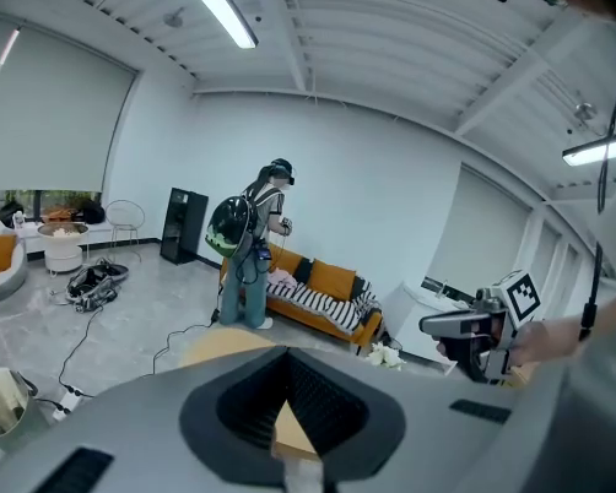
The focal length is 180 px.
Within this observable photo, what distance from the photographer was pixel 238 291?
151.3 cm

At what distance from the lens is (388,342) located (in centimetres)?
188.4

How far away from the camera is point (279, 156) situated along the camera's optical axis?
7.455 feet

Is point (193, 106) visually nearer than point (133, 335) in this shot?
No

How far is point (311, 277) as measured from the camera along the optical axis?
6.977 feet

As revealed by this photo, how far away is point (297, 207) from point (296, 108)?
136.2 centimetres

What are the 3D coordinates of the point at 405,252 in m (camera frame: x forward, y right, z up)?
(2.166, 1.187, -0.056)

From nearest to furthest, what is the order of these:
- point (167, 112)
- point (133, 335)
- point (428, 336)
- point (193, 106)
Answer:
point (133, 335)
point (428, 336)
point (167, 112)
point (193, 106)

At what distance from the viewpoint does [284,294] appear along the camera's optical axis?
175.8 cm

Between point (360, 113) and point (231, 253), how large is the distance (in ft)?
7.522

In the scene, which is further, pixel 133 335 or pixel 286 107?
pixel 286 107

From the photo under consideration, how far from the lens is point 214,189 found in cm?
242.3

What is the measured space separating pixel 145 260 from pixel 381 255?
304.3 cm

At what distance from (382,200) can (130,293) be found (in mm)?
2881

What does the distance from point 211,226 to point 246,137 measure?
1.810 metres

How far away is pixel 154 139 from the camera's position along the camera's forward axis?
1.944 metres

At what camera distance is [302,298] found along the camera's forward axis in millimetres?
1781

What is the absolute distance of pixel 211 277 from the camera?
224.7cm

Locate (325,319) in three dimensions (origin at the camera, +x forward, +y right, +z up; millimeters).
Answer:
(1660, 176, -679)

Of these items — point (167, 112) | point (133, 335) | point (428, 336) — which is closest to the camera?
point (133, 335)

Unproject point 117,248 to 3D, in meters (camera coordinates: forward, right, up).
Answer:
(1.860, -2.705, 0.024)

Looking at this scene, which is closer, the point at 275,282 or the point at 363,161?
the point at 275,282

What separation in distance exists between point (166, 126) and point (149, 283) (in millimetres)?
2309
